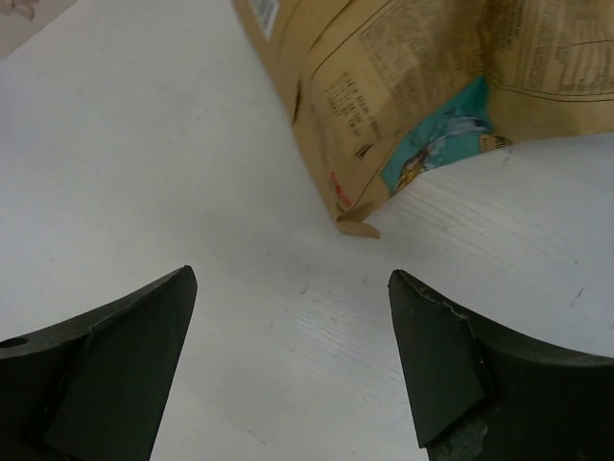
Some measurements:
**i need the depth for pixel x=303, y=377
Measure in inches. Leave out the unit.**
11.5

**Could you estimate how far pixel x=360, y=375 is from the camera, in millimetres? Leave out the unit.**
283

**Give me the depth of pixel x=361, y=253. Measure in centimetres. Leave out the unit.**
27.7

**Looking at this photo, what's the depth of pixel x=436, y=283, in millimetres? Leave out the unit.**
267

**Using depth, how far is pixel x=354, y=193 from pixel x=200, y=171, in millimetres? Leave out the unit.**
158

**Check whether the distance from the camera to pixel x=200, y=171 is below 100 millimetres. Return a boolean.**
false

